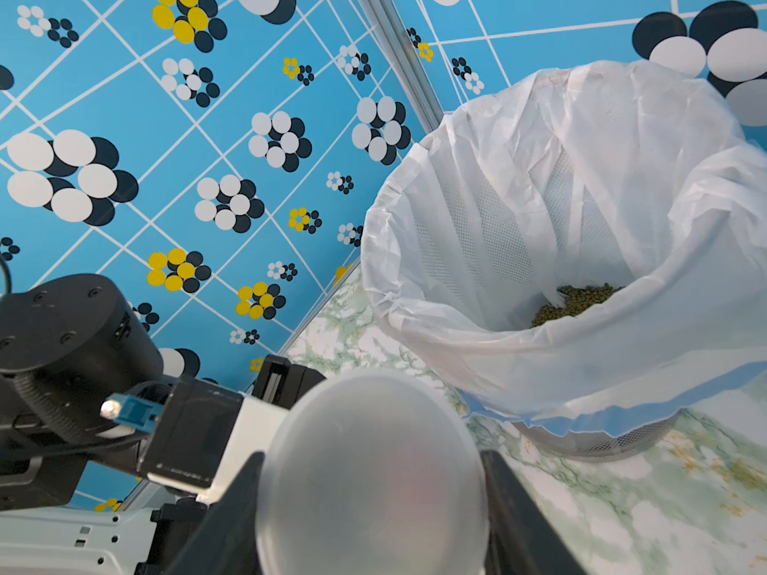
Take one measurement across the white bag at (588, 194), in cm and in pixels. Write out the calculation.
True size ≈ 24.4 cm
Opposite edges: (542, 71), (670, 414)
Size in pixels = √((670 − 542)² + (414 − 71)²) = 366 px
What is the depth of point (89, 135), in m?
0.52
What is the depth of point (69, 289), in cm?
19.1
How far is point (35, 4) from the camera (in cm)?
44.9
